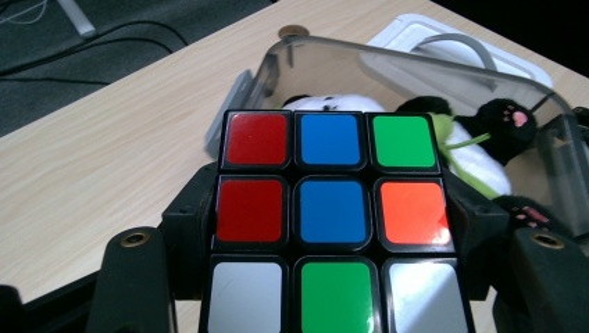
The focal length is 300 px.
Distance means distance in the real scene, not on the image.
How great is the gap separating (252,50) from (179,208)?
0.419 metres

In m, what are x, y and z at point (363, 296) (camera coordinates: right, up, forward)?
(0.015, -0.028, 0.066)

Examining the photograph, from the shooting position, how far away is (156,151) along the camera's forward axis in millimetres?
347

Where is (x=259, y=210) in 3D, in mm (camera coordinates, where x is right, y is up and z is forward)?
(-9, -11, 76)

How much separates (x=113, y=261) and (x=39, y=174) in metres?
0.362

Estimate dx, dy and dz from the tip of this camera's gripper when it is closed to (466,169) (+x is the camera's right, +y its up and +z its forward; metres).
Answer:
(0.112, 0.005, 0.099)

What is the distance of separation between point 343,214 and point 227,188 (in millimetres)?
31

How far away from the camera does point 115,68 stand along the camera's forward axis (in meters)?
1.324

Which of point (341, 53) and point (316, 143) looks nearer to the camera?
point (316, 143)

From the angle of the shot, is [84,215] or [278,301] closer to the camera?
[278,301]

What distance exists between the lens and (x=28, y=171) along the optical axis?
329mm

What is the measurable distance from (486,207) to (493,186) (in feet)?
0.547

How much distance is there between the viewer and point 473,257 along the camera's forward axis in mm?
71

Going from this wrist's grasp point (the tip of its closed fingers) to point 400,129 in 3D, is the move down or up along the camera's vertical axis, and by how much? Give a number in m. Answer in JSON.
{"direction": "up", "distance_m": 0.018}

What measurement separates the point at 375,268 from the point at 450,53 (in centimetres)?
47.2

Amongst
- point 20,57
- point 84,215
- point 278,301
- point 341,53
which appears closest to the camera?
point 278,301

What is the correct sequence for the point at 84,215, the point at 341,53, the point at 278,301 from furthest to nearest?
the point at 84,215 > the point at 341,53 > the point at 278,301

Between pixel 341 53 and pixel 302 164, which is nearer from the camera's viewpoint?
pixel 302 164

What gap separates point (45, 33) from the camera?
1427 mm

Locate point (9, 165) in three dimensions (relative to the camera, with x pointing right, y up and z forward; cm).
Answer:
(-31.6, 0.1, 33.2)

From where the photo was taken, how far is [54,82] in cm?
126.6

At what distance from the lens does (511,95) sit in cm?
24.5

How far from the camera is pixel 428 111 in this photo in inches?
9.78

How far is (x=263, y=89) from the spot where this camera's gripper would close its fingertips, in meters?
0.144

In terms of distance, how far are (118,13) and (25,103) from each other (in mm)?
658

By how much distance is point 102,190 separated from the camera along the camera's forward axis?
319mm

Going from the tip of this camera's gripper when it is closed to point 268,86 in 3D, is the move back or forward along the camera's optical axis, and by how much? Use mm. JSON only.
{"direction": "forward", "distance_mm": 133}
